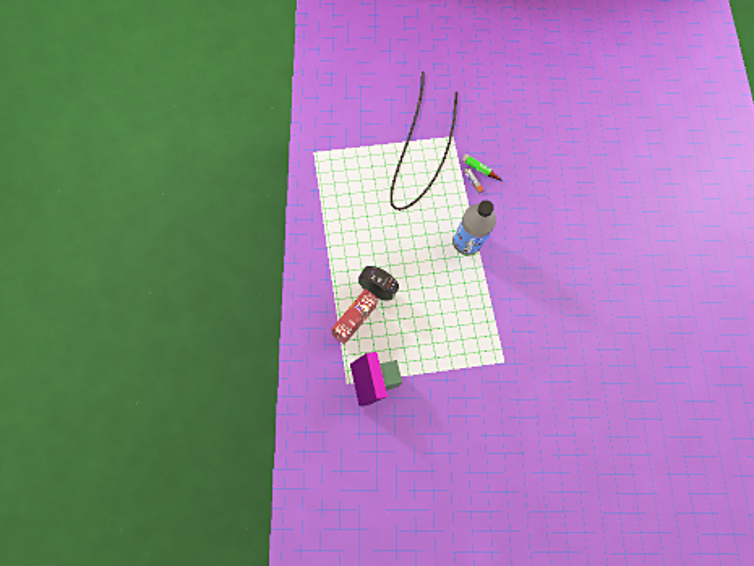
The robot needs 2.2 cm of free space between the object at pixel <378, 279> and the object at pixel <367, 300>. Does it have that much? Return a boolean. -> false
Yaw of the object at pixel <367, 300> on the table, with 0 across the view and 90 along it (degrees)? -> 52
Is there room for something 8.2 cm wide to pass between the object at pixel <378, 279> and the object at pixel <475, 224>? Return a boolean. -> true
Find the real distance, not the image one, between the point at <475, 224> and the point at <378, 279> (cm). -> 22.4
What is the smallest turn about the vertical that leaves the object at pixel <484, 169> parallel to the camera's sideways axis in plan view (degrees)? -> 35
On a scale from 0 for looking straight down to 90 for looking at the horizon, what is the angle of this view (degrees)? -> 20
